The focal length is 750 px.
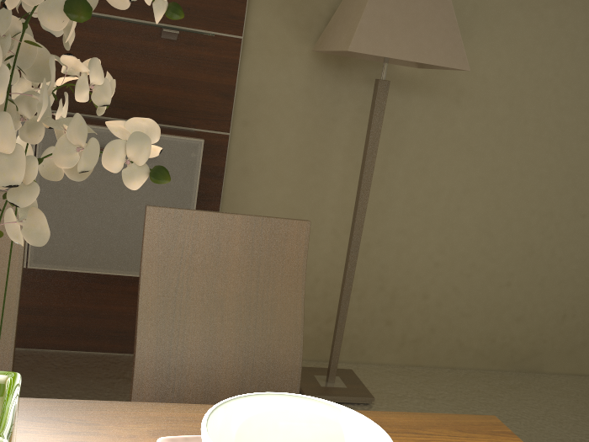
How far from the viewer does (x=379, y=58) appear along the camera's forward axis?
10.8 ft

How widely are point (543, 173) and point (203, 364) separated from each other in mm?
2651

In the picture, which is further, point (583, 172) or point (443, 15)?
point (583, 172)

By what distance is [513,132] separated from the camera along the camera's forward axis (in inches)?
142

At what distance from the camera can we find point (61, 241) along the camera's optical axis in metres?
2.82

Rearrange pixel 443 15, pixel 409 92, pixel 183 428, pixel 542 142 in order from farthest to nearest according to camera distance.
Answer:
pixel 542 142, pixel 409 92, pixel 443 15, pixel 183 428

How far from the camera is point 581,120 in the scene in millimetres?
3691

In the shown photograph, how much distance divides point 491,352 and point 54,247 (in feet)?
7.45

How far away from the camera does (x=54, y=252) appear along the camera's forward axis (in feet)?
9.26

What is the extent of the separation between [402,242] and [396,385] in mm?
674

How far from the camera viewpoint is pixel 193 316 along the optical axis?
152 cm

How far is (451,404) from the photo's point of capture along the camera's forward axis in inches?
132

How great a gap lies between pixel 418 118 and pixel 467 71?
1.02 feet

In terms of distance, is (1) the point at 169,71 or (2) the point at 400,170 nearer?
(1) the point at 169,71

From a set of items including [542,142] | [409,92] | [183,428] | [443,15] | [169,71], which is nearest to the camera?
[183,428]

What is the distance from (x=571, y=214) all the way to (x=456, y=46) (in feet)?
4.42

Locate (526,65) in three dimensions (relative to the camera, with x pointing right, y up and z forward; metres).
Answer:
(1.09, 0.73, 3.56)

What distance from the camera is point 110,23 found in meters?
3.02

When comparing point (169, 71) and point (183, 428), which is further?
point (169, 71)

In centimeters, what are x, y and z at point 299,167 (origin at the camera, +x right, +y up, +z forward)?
(2, 24, 339)

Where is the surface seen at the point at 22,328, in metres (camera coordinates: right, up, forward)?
(-1.18, -0.47, 3.19)

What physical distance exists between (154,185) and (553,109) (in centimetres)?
198

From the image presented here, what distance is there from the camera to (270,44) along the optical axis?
3.24m
